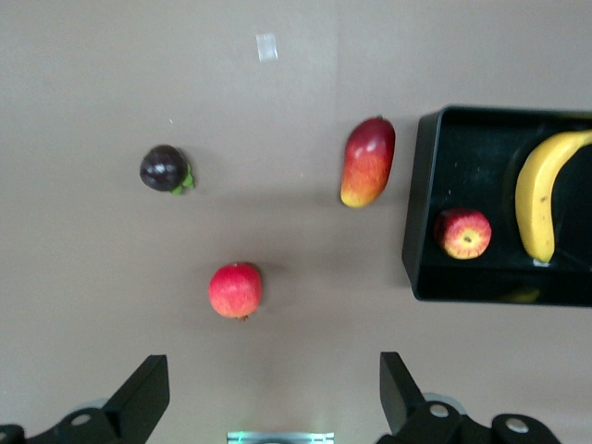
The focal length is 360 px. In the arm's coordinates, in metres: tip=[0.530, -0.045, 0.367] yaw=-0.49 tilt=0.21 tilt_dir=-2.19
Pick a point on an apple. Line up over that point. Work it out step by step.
Apple: pixel (463, 232)
Spot straight below the gripper: (298, 193)
Offset right in the picture ≈ 0.219 m
Offset up in the picture ≈ -0.042 m
Picture right, in the arm's axes = (cos(yaw), sin(yaw)) = (cos(-0.49), sin(-0.49)) = (0.882, -0.471)
Picture up, in the arm's axes = (-sin(yaw), cos(yaw)) = (0.471, 0.882)
Move = offset right · picture right + offset up · picture up = 0.219 · (0.882, -0.471) + (-0.042) · (0.471, 0.882) = (0.173, -0.140) m
Goal = tip + move = (0.530, -0.045) + (0.173, -0.140) = (0.703, -0.185) m
Distance to move = √(0.173² + (-0.140)²) = 0.223 m
Lined up to begin with (within 0.02 m)? 0.223 ≥ 0.02, so no
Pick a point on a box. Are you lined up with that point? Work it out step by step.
Box: pixel (418, 213)
Spot straight below the gripper: (298, 193)
Offset right in the picture ≈ 0.156 m
Offset up in the picture ≈ -0.013 m
Picture right, in the arm's axes = (cos(yaw), sin(yaw)) = (cos(-0.49), sin(-0.49)) = (0.882, -0.471)
Picture up, in the arm's axes = (-sin(yaw), cos(yaw)) = (0.471, 0.882)
Move = offset right · picture right + offset up · picture up = 0.156 · (0.882, -0.471) + (-0.013) · (0.471, 0.882) = (0.131, -0.085) m
Goal = tip + move = (0.530, -0.045) + (0.131, -0.085) = (0.661, -0.130) m
Distance to move = √(0.131² + (-0.085)²) = 0.156 m
Lined up (within 0.02 m)? 0.156 ≥ 0.02, so no
